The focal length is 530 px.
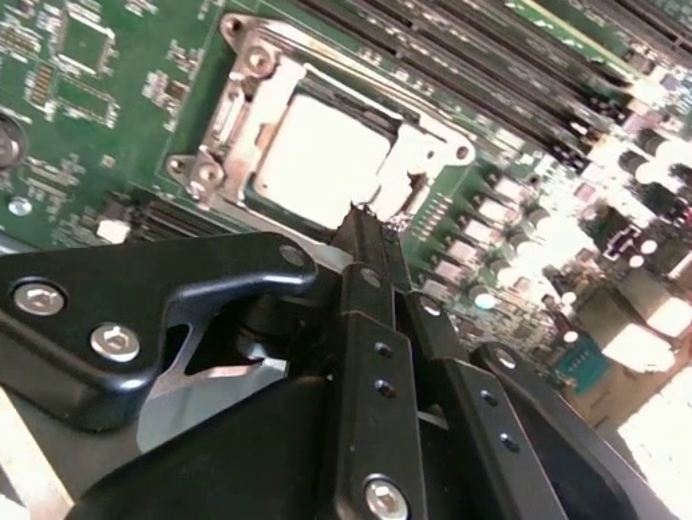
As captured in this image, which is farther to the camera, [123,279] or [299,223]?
[299,223]

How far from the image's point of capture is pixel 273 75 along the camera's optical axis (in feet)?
0.603

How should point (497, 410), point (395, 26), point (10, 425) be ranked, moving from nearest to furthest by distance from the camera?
point (10, 425) < point (497, 410) < point (395, 26)

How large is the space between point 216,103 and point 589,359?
200mm

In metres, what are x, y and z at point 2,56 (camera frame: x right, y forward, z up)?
(-0.123, 0.184, 0.072)

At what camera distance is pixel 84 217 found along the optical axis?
0.215 m

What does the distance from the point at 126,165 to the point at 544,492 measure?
186 mm

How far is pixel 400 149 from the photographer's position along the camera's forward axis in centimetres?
19.7

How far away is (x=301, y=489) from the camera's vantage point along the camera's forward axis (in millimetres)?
67

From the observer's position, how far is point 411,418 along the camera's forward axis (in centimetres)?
7.9

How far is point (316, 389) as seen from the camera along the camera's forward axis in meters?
0.085

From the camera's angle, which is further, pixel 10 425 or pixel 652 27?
pixel 652 27

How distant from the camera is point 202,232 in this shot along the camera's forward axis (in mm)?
215

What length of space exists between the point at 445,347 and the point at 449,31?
121 mm

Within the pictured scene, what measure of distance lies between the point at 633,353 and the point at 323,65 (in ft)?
0.551

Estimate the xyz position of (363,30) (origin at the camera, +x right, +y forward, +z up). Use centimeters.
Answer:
(0.6, 18.2, 7.8)

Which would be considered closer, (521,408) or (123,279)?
(123,279)

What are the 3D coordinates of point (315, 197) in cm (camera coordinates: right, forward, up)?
(-1.2, 20.4, 2.4)

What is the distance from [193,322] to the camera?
0.093 metres

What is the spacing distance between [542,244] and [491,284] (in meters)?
0.027

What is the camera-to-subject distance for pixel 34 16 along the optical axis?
179 mm

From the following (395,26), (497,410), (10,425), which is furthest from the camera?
(395,26)
